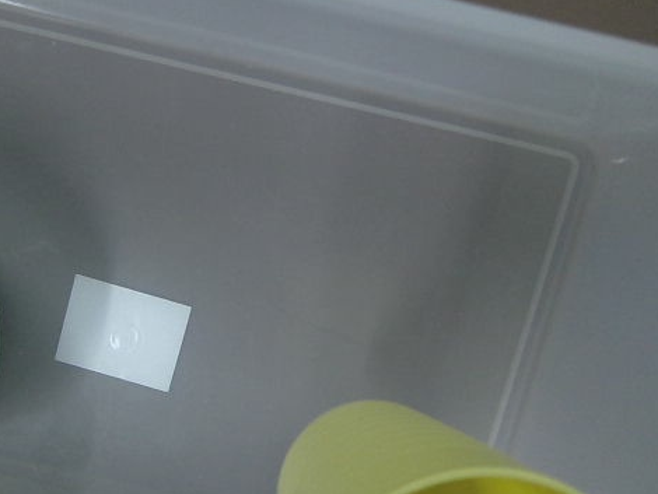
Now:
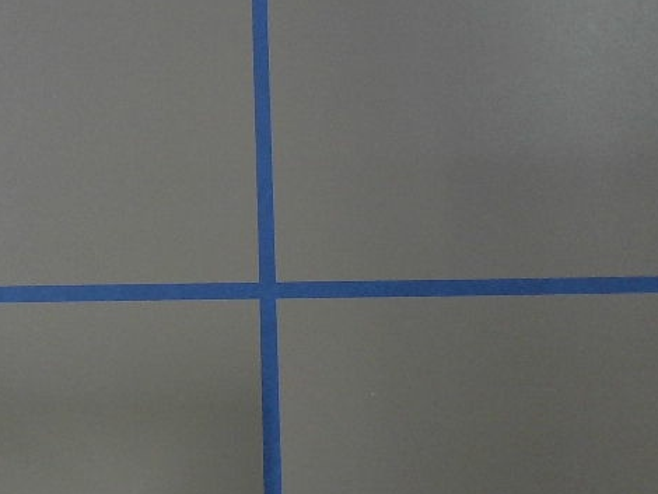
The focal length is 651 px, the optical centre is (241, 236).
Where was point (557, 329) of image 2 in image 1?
out of view
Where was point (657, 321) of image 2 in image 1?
out of view
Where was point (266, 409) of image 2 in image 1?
out of view
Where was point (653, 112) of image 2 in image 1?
out of view
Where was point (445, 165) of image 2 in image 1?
out of view
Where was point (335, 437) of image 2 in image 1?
out of view
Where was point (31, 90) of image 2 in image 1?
out of view
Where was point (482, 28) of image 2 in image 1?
out of view
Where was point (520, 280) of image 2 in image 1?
out of view
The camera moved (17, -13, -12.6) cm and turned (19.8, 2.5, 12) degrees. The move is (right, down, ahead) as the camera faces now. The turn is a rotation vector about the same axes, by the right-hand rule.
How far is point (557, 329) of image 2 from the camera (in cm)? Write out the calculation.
In image 1: out of view, so can't triangulate
Depth: about 38.3 cm
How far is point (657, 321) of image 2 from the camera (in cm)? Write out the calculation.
In image 1: out of view, so can't triangulate
Depth: about 38.3 cm
